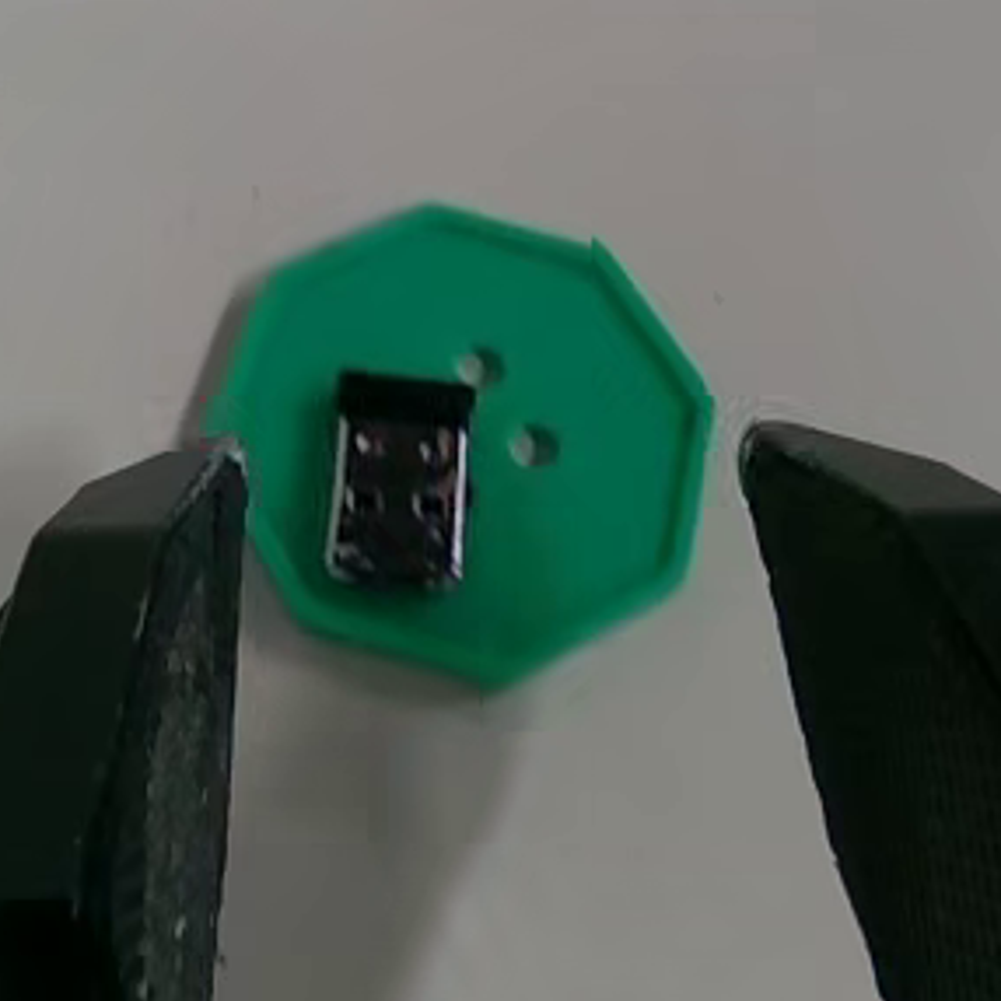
> Report the longest visible dimension of the small metal receiver. (Unit: centimeters)
Best guess, 1.9 centimeters.
> Would you say the small metal receiver is wider than 3 centimeters? Write 1 for yes and 0 for no.
0
> Along the viewing direction, how far away is the green octagonal disc, in centimeters?
Approximately 12.6 centimeters.
> Compute the depth of the small metal receiver in camera coordinates. (Unit: centimeters)
The depth is 12.1 centimeters.
